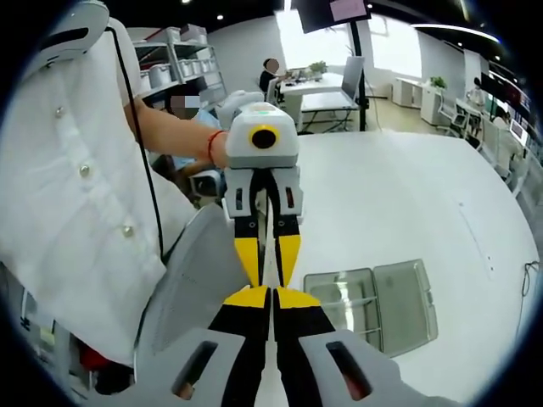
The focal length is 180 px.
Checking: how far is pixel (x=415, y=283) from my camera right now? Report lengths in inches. Its depth is about 9 in.
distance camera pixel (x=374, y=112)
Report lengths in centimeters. Roughly 273 cm from the viewpoint.
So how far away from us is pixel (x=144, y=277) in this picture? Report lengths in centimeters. The camera is 16 cm from pixel (x=144, y=277).
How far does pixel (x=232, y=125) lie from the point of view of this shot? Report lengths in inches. 6 in, roughly.
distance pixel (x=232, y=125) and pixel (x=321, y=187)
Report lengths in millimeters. The distance is about 365 mm.
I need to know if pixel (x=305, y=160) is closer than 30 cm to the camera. no
